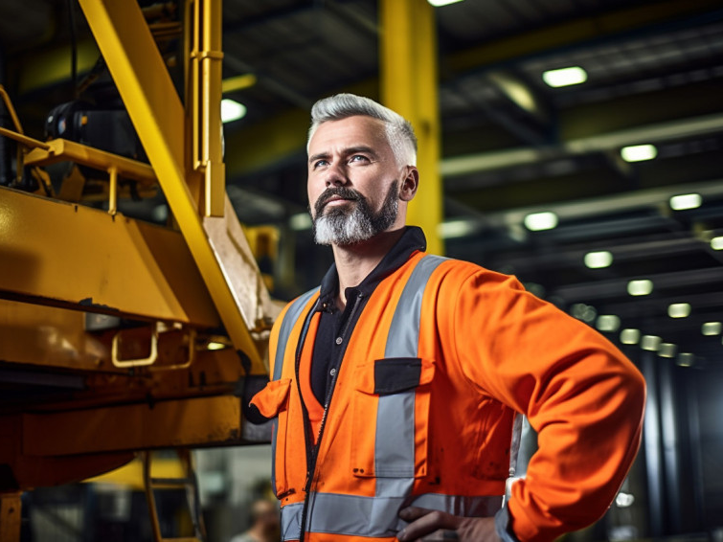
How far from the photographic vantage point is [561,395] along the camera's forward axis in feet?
5.69

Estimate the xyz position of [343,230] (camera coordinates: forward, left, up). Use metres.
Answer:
(2.15, 0.04, 0.10)

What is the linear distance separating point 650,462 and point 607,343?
2371 centimetres

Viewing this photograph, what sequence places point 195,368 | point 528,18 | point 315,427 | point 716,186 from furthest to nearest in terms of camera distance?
point 716,186 → point 528,18 → point 195,368 → point 315,427

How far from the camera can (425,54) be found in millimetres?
8035

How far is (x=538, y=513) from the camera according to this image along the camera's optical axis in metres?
1.72

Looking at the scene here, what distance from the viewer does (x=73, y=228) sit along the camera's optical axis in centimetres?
368

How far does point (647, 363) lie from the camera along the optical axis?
777 cm

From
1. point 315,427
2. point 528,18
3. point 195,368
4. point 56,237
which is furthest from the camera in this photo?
point 528,18

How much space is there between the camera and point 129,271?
3.84 meters

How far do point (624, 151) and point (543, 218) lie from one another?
291 centimetres

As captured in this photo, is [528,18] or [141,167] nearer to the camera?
[141,167]

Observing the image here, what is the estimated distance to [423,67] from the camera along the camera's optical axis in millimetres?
7859

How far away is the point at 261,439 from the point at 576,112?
30.6ft

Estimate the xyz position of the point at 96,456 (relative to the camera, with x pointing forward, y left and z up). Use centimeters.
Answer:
(501, 146, -102)

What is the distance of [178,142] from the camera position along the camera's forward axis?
3968 millimetres

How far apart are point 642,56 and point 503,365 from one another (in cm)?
1026

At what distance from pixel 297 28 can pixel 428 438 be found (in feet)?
30.5

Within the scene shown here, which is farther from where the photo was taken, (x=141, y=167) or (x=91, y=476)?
(x=91, y=476)

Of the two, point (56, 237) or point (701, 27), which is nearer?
point (56, 237)

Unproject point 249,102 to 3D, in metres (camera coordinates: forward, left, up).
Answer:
(12.51, 1.53, 2.30)

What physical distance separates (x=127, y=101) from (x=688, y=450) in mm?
17313

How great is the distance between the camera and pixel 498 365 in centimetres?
184
